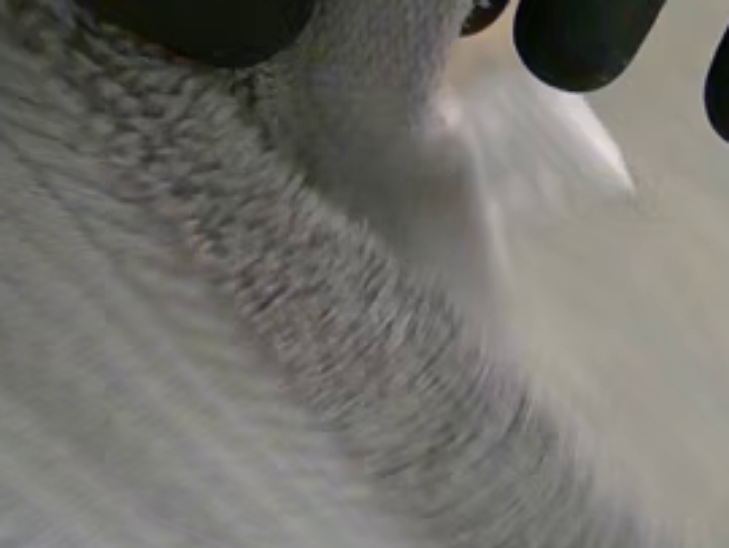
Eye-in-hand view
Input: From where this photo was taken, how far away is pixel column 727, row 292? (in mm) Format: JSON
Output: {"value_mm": 650}
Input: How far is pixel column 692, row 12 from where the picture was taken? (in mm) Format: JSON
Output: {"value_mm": 732}
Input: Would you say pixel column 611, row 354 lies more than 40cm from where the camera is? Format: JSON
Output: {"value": true}
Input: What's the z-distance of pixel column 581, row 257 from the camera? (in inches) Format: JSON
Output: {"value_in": 27.7}
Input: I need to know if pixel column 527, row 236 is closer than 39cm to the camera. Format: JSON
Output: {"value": false}
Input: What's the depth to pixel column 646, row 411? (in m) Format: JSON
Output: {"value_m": 0.649}
